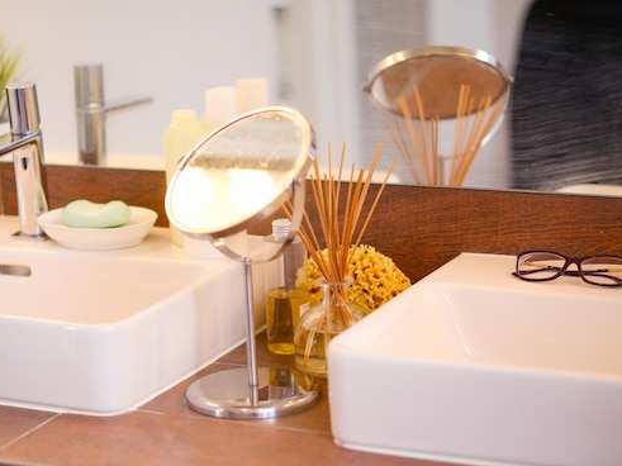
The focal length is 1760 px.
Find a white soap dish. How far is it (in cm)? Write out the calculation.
Position in the image: (99, 234)
Opposite edges: (44, 232), (150, 229)
Span in the image = √((150 - 44)² + (232 - 229)²) = 106 px
Actual span ≈ 13.2 cm
Depth = focal length × actual span / span in the image = 1760 × 13.2 / 106 = 219.2 cm
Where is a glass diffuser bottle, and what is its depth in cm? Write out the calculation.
Position in the image: (284, 289)
Opposite edges: (281, 353), (285, 218)
Span in the image = √((285 - 281)² + (353 - 218)²) = 135 px
Actual span ≈ 16.1 cm
Depth = focal length × actual span / span in the image = 1760 × 16.1 / 135 = 209.9 cm
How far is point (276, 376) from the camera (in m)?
1.996
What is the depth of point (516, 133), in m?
2.080
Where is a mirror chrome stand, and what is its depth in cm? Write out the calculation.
Position in the image: (226, 213)
Opposite edges: (243, 114), (246, 415)
Span in the image = √((246 - 243)² + (415 - 114)²) = 301 px
Actual span ≈ 32.9 cm
Depth = focal length × actual span / span in the image = 1760 × 32.9 / 301 = 192.4 cm
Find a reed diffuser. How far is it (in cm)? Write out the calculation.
Position in the image: (335, 253)
Opposite edges: (312, 375), (345, 147)
Span in the image = √((345 - 312)² + (375 - 147)²) = 230 px
Actual span ≈ 26.5 cm
Depth = focal length × actual span / span in the image = 1760 × 26.5 / 230 = 202.8 cm
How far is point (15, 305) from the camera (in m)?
2.242
